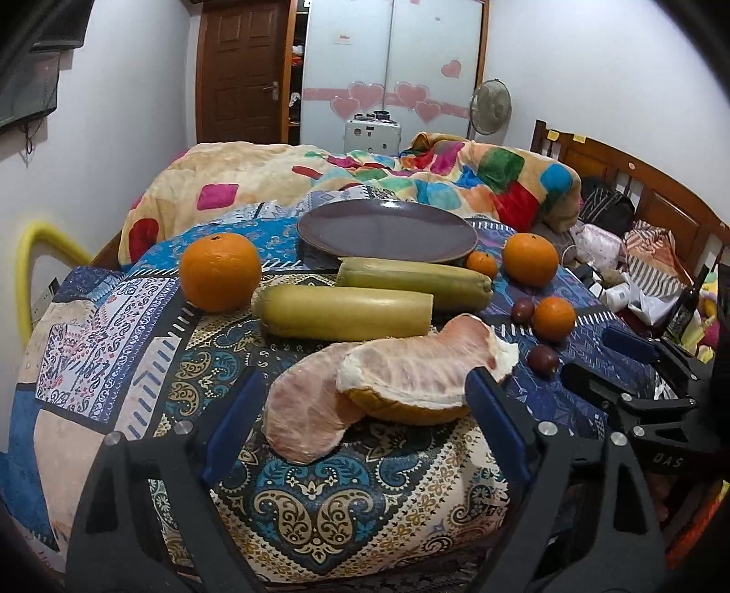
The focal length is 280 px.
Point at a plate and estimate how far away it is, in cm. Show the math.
Pixel: (388, 229)
Endpoints: (297, 224), (477, 235)
Size in pixels = sqrt((477 - 297)^2 + (235 - 224)^2) = 180 px
True size: about 19.3 cm
Distance = focal length * true size / size in pixels = 280 * 19.3 / 180 = 30.0 cm
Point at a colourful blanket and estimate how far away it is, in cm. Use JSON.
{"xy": [515, 186], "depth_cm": 63.5}
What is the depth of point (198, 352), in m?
0.157
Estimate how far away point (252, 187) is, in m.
0.535
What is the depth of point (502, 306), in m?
0.218
